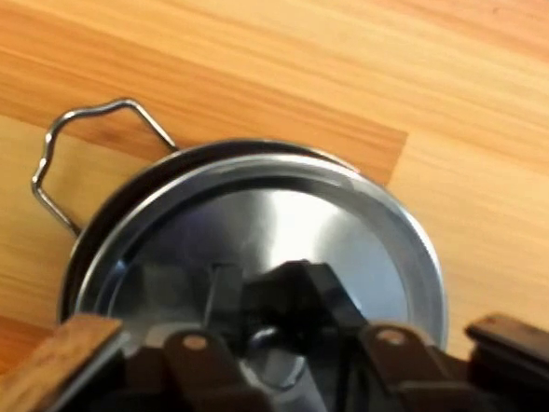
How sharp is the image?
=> Somewhat blurry and soft.
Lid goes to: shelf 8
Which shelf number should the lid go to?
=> The lid should go to shelf 8.
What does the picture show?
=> A robot gripper reaches over a round metal pot with a lid on a wooden surface.
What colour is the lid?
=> The lid is silver.
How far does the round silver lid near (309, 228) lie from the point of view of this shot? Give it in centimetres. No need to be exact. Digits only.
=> 18
